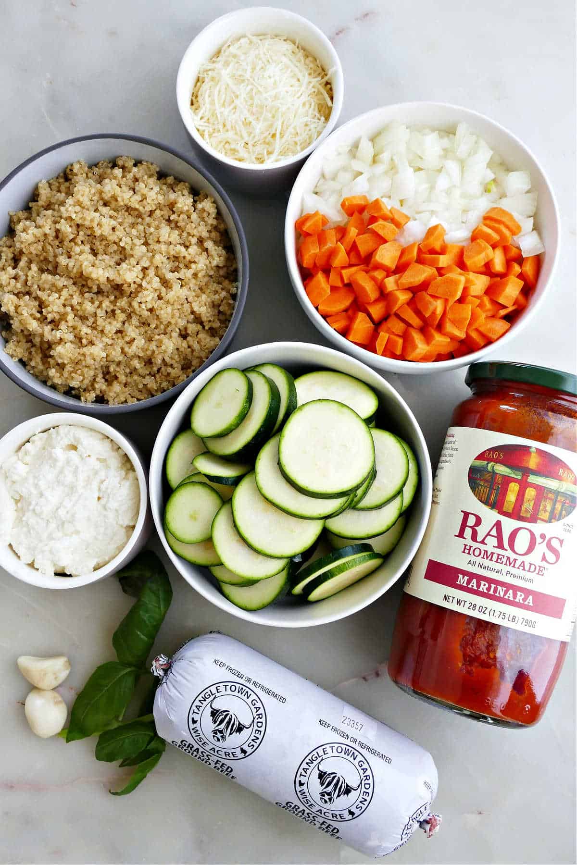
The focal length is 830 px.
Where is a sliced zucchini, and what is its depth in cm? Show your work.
Pixel: (325, 450)
Endpoints: (306, 403), (344, 495)
Size in pixels = √((344 − 306)² + (495 − 403)²) = 100 px
Physical size ≈ 4.4 cm
Distance from the camera = focal length × physical size / size in pixels = 830 × 4.4 / 100 = 36.5 cm
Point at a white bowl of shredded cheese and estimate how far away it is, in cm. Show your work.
Pixel: (259, 94)
Endpoints: (245, 190), (271, 8)
Size in pixels = √((271 − 245)² + (190 − 8)²) = 184 px
Physical size ≈ 9.2 cm
Distance from the camera = focal length × physical size / size in pixels = 830 × 9.2 / 184 = 41.5 cm
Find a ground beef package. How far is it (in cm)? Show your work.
Pixel: (296, 745)
Endpoints: (153, 664), (436, 825)
Size in pixels = √((436 − 153)² + (825 − 664)²) = 326 px
Physical size ≈ 15.7 cm
Distance from the camera = focal length × physical size / size in pixels = 830 × 15.7 / 326 = 40.0 cm
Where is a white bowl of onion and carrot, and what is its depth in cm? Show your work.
Pixel: (334, 216)
Endpoints: (284, 224), (557, 216)
Size in pixels = √((557 − 284)² + (224 − 216)²) = 273 px
Physical size ≈ 13.7 cm
Distance from the camera = focal length × physical size / size in pixels = 830 × 13.7 / 273 = 41.7 cm
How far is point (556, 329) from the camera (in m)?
0.470
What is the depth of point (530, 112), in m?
0.477
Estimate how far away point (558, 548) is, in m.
0.382
